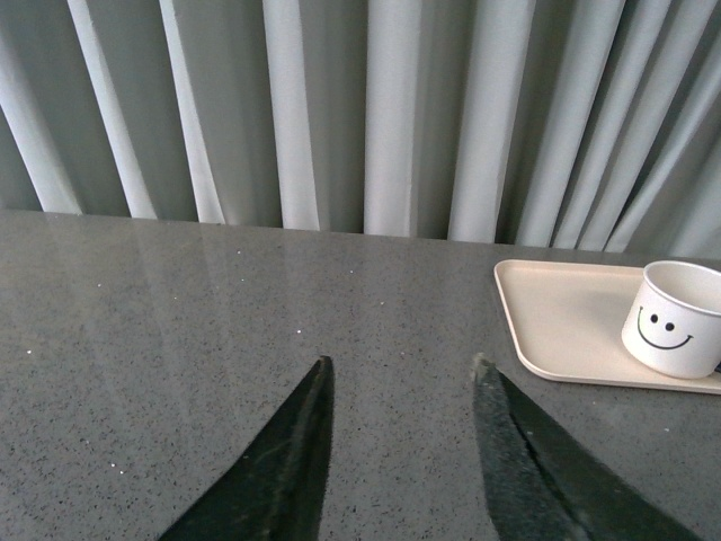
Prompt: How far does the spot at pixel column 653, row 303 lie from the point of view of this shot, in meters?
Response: about 0.425 meters

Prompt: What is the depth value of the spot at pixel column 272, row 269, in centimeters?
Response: about 60.4 centimeters

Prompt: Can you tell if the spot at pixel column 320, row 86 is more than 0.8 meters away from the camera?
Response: nope

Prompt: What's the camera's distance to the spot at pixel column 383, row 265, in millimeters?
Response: about 620 millimeters

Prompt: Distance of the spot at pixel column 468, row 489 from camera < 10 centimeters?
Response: nope

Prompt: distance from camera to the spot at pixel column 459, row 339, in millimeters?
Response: about 483 millimeters

